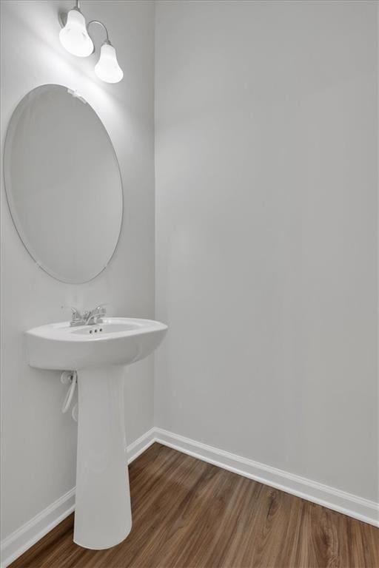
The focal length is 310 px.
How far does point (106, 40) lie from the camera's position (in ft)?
4.61

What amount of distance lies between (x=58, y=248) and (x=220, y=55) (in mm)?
1335

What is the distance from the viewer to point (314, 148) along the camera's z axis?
1419 mm

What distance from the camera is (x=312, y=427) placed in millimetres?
1478

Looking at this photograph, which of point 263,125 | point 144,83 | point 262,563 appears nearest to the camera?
point 262,563

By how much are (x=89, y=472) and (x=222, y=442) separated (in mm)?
782

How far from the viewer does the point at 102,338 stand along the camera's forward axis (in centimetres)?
105

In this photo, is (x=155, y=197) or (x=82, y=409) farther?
(x=155, y=197)

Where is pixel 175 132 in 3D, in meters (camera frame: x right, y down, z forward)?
(-0.09, -0.90, 1.85)

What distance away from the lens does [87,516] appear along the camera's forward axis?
48.0 inches

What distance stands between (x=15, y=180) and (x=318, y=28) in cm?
146

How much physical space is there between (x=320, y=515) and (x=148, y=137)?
2151 millimetres

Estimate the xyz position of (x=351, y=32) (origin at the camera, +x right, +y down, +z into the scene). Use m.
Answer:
(0.69, -1.06, 1.32)

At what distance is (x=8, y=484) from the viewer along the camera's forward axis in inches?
45.3

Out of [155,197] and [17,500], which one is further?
[155,197]

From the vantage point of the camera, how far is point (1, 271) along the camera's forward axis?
1.13m

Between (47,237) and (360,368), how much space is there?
1.46 m

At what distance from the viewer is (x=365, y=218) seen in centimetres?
133

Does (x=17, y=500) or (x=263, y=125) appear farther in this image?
(x=263, y=125)

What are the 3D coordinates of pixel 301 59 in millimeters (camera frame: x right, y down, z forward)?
(517, -1036, 1438)

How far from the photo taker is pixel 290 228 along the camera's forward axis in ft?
4.92

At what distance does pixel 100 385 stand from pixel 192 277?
818mm

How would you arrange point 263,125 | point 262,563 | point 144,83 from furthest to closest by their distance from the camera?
1. point 144,83
2. point 263,125
3. point 262,563
